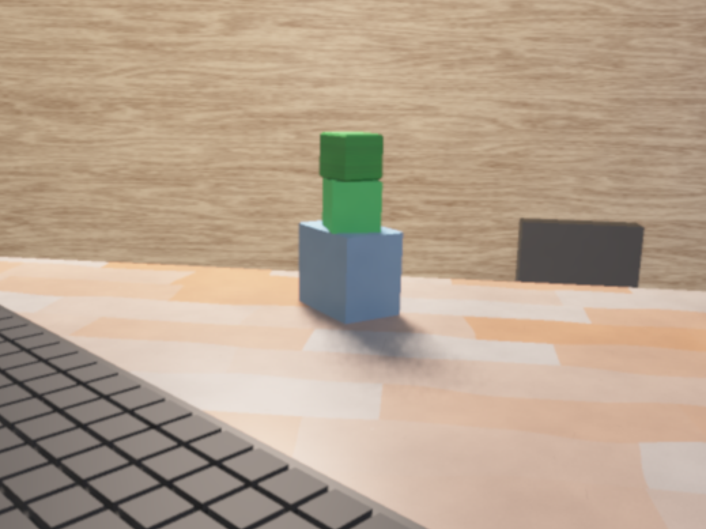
Which is more close to camera, point <293, 444> or the cube near <351, 155>? Format: JSON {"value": "point <293, 444>"}
between the block near <351, 206> and point <177, 494> which is further from camera
Format: JSON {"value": "block near <351, 206>"}
How much distance separates the camera from point <142, 410> (m)? Format: JSON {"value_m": 0.288}
So how far is the cube near <351, 155> from point <359, 378> (m)? Format: JSON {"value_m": 0.148}
